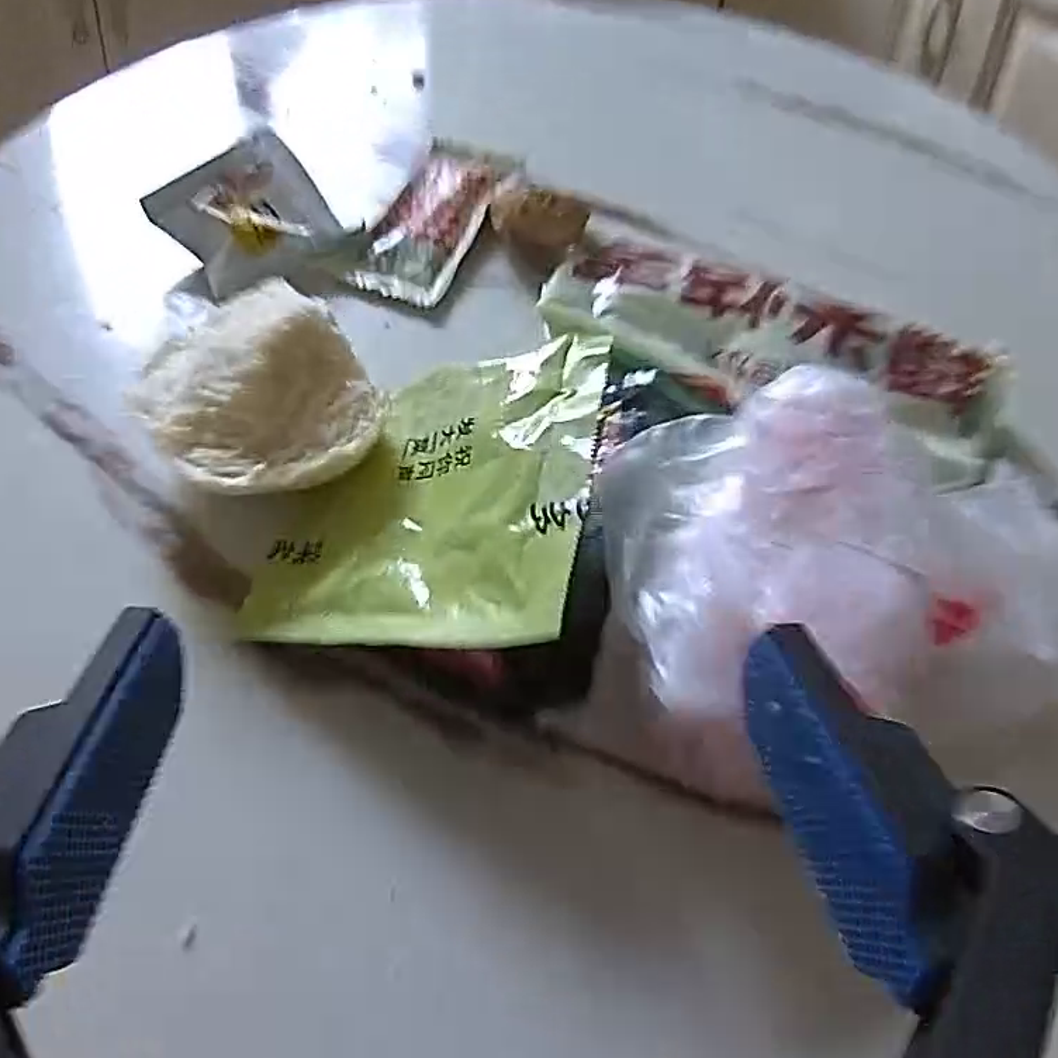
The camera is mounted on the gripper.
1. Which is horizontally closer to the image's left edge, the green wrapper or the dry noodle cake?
The dry noodle cake
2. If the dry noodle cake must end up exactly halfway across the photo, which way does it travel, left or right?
Right
